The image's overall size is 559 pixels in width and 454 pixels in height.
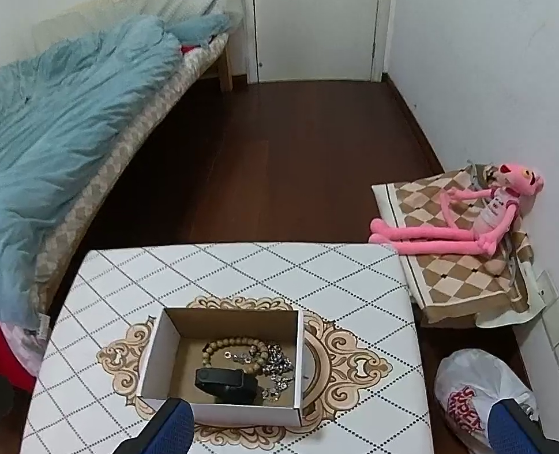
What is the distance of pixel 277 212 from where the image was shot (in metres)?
1.346

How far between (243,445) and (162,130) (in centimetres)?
194.4

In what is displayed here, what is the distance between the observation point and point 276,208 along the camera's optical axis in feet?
4.460

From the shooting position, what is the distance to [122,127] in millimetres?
959

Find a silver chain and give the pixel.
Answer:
[278,363]

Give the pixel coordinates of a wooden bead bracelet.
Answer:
(227, 341)

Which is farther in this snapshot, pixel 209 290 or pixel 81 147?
pixel 81 147

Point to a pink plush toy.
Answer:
[469,213]

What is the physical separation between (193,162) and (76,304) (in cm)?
121.4

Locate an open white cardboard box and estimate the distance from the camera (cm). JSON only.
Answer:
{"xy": [153, 354], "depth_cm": 38.0}

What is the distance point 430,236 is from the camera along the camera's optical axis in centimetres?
86.6

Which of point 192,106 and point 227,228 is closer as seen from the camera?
point 227,228

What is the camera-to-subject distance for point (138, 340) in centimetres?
47.2

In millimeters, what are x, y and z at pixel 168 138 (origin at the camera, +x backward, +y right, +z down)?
(-1893, -627, -509)

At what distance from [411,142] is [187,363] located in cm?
161.9

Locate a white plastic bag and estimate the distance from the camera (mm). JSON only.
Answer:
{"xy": [476, 398], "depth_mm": 583}

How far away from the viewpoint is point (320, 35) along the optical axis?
2.172 metres

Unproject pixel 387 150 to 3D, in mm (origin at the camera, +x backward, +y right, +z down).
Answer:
(-1652, 508, -387)

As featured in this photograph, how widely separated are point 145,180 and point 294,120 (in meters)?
0.845

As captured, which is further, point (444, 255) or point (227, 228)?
point (227, 228)

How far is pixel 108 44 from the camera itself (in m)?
1.606

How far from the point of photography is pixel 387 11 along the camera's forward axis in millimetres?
1996
